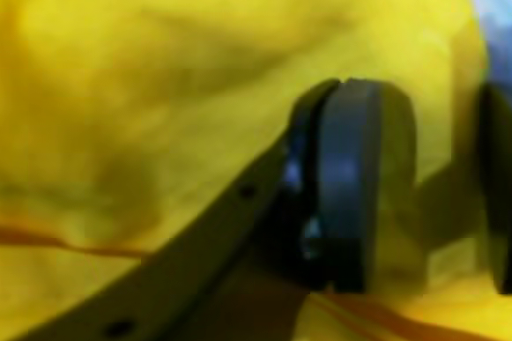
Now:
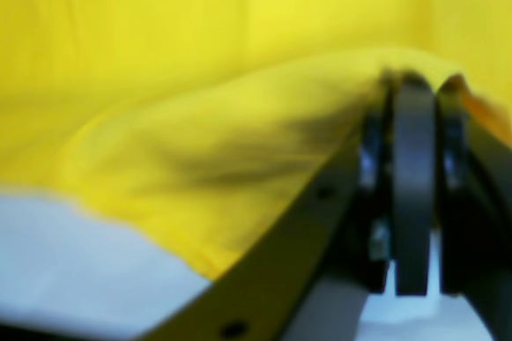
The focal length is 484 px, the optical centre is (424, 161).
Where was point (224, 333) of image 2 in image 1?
on the gripper
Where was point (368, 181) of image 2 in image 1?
on the gripper
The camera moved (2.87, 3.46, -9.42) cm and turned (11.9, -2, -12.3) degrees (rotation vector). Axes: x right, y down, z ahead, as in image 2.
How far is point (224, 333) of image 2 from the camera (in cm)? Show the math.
Match in image 1: it moves with the camera, so can't triangulate
Estimated depth ≈ 5.9 cm
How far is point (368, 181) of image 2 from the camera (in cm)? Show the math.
Match in image 1: it moves with the camera, so can't triangulate
Estimated depth ≈ 9.2 cm
